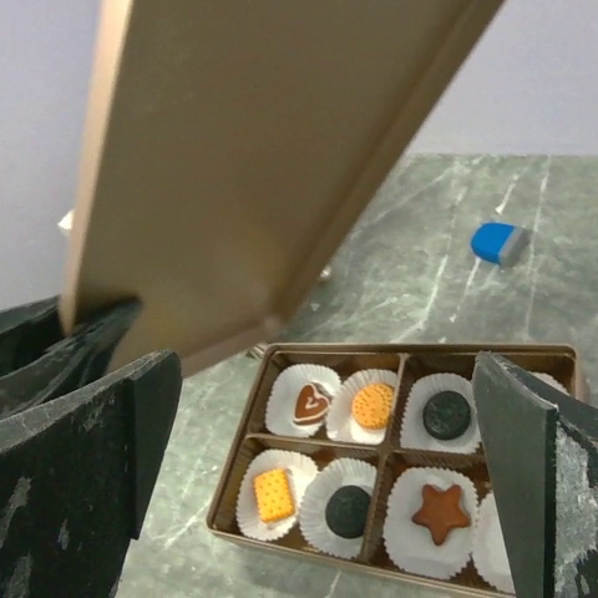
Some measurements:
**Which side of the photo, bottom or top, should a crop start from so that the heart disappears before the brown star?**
top

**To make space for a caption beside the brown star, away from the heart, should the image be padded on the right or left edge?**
right

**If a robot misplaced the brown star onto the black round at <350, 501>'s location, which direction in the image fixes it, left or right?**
right

